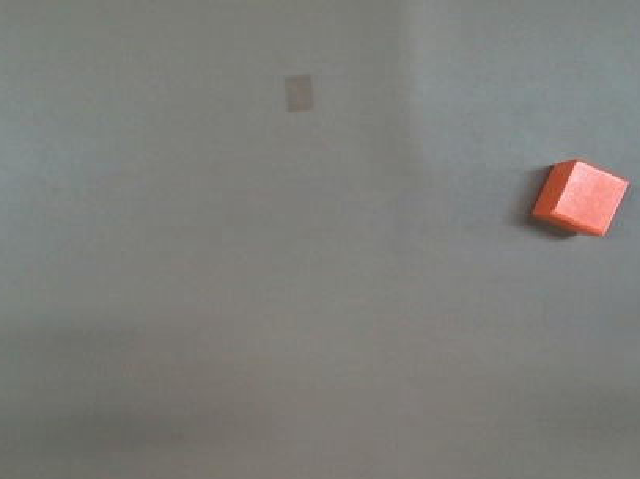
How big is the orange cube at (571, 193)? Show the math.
Actual span ≈ 5.9 cm
Edge pixels: (546, 183), (614, 212)
Span in pixels = √((614 - 546)² + (212 - 183)²) = 74 px
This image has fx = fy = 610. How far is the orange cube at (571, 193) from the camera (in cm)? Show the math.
Depth = focal length · actual span / span in pixels = 610 · 5.9 / 74 = 48.6 cm
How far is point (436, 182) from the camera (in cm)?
54.0
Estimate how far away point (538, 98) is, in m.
0.527
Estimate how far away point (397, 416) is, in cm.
57.7
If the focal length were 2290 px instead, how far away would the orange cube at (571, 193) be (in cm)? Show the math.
Depth = focal length · actual span / span in pixels = 2290 · 5.9 / 74 = 182.6 cm
